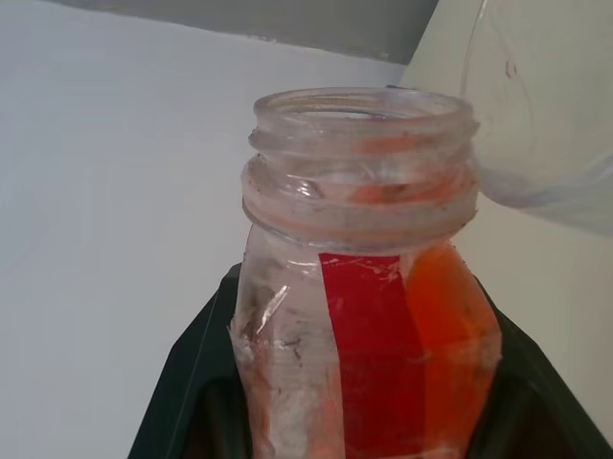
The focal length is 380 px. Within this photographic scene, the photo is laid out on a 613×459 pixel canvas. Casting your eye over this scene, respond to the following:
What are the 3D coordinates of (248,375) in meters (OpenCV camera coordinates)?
(-0.009, 0.024, 0.061)

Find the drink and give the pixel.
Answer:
(442, 320)

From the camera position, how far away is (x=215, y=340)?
0.066 m

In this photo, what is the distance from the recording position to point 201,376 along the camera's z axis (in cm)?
6.0

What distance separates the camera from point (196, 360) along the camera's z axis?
0.063 meters

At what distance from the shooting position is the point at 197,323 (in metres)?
0.070

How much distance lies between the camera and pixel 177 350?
0.067m

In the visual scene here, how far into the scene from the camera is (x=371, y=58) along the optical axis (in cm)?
81.5

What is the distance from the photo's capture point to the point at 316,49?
2.656 ft

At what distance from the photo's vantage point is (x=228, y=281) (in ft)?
0.241
